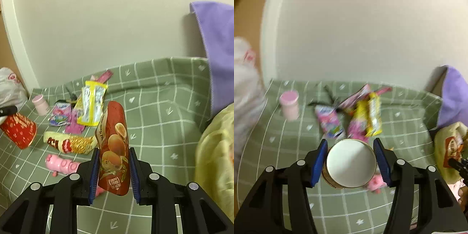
Query: From where the camera stands, is the point at (134, 61) or the green grid-patterned cloth at (156, 112) closer?
Result: The green grid-patterned cloth at (156, 112).
Query: From where the camera stands, is the point at (35, 34) or the point at (115, 119) closer?
Result: The point at (115, 119).
Query: the depth at the point at (122, 73) in cm?
Result: About 33.3 cm.
Query: From where this photo was taken, how far away is the point at (117, 76) in cm?
Result: About 34.1 cm.
Query: Let me know the depth of the point at (155, 25). Answer in cm.
Result: About 26.3 cm.
